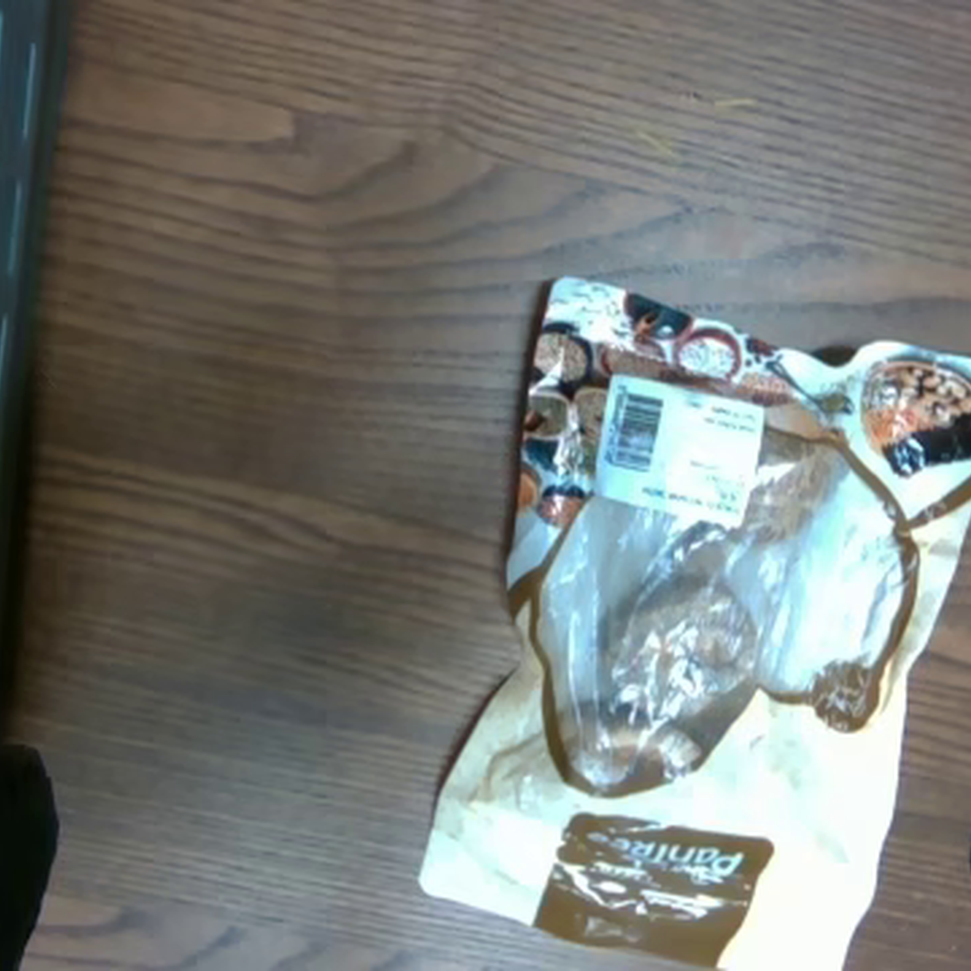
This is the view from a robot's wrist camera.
In this picture, the packet at (748, 486) is left of the gripper or right?
[1] left
[2] right
2

Are the gripper and the white barcode label at (681, 435) aligned to within 0.027 m?
[1] Yes
[2] No
2

Estimate the camera's range to the white barcode label at (681, 435).
[1] 0.274 m
[2] 0.194 m
1

How far forward of the tool tip is the packet at (748, 486), along the tool axis?
[1] 0.577 m
[2] 1.035 m
[3] 0.321 m
[4] 0.179 m
4

